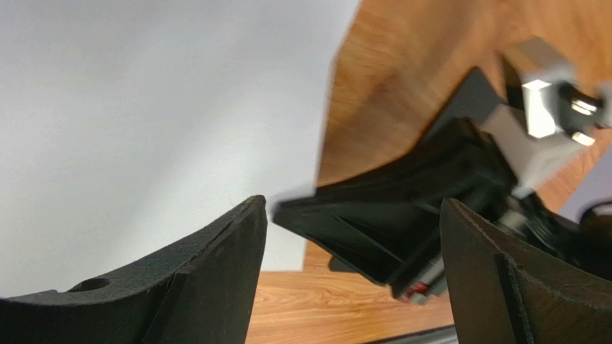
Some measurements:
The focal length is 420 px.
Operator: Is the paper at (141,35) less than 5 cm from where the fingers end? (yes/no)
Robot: no
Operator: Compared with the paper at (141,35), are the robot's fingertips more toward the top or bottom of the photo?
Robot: bottom
